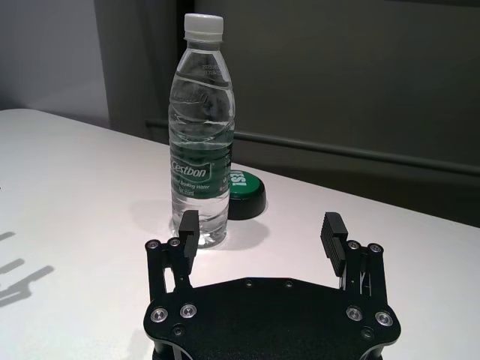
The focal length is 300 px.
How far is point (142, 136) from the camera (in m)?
0.77
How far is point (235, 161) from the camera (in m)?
1.03
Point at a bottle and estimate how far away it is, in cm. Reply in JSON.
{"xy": [202, 101], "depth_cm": 24.1}
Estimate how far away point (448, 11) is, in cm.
68.5
